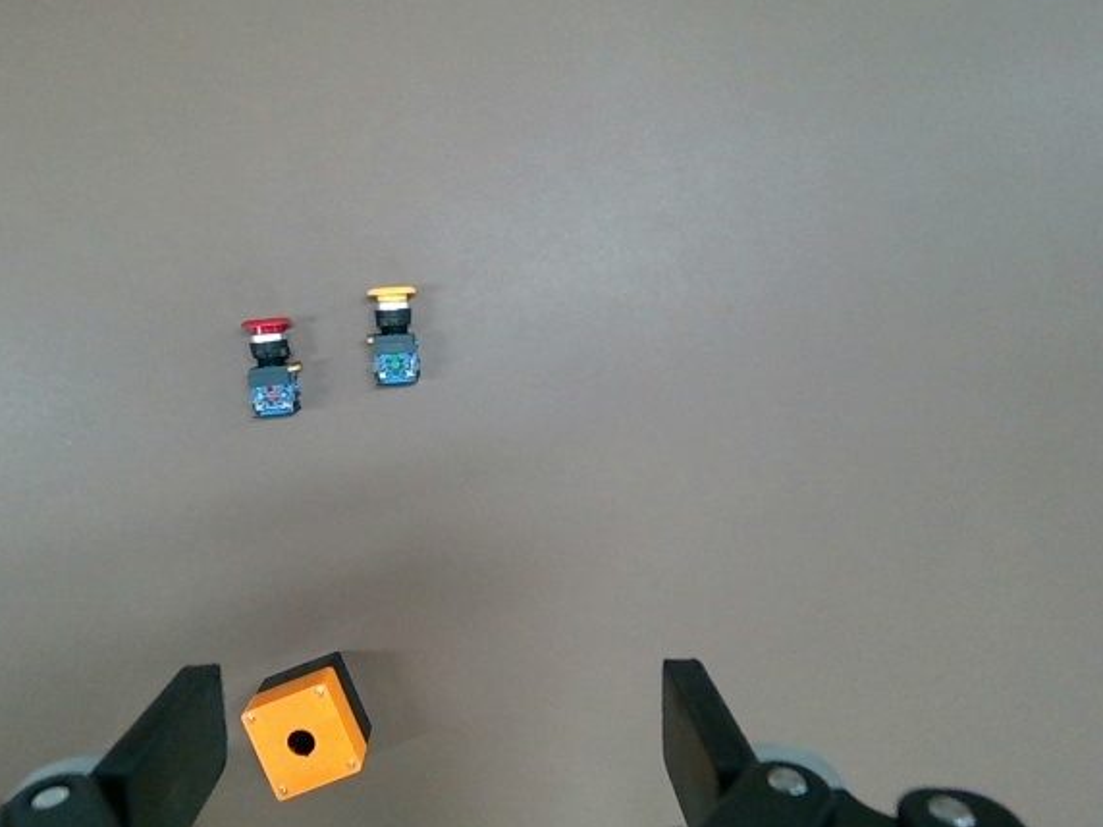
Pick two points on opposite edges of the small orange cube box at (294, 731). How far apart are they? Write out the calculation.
Actual size ≈ 8.6 cm
Edges: (255, 748), (360, 705)
Size in the image = √((360 − 255)² + (748 − 705)²) = 113 px
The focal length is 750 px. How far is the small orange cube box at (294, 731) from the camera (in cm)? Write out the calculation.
Distance from the camera = focal length × actual size / size in the image = 750 × 8.6 / 113 = 57.1 cm
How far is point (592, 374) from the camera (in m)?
0.619
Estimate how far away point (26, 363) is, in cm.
61.1
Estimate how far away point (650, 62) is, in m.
0.597
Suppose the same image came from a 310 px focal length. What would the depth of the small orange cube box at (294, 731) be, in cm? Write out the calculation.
Distance from the camera = focal length × actual size / size in the image = 310 × 8.6 / 113 = 23.6 cm
